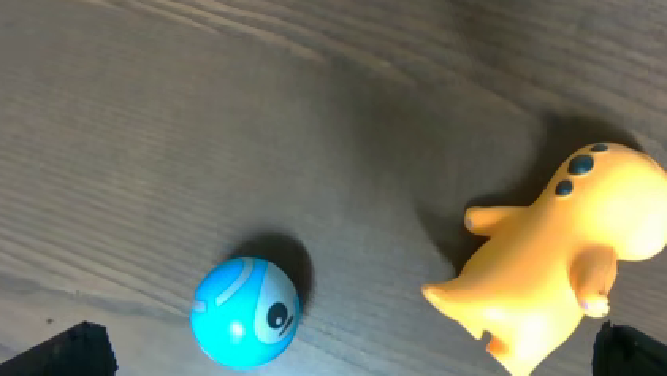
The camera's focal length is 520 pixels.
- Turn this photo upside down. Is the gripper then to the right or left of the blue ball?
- left
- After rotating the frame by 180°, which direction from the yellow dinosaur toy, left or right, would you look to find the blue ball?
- right
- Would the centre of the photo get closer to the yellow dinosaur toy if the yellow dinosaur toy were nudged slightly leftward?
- yes
